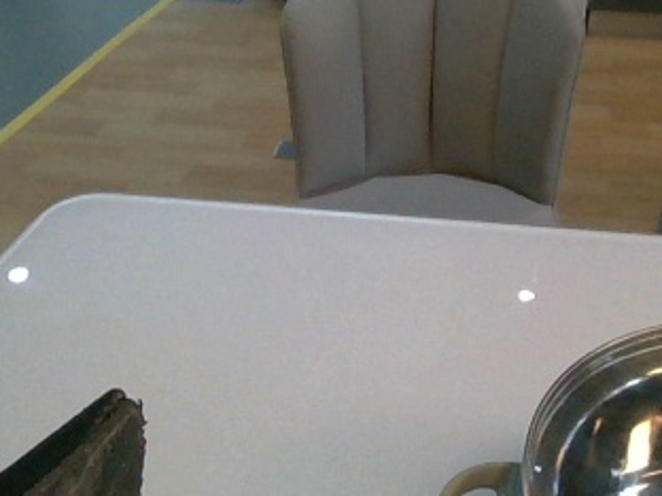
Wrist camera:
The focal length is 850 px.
distance from camera to the surface at (380, 157) ... 151.7 cm.
pixel of the counter ... (262, 399)
